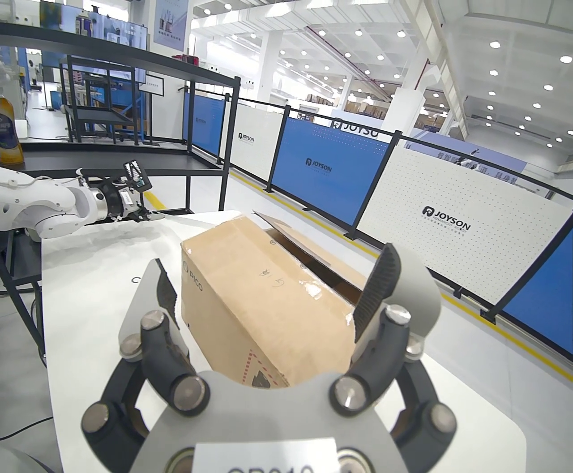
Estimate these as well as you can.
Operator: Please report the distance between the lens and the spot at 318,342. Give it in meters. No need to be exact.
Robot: 0.23 m
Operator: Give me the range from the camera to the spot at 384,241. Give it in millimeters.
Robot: 2355 mm
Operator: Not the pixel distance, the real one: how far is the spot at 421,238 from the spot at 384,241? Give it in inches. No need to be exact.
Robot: 14 in
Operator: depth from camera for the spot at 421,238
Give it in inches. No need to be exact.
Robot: 82 in
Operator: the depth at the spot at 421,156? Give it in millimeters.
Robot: 1931 mm
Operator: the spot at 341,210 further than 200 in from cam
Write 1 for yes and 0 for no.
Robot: 0
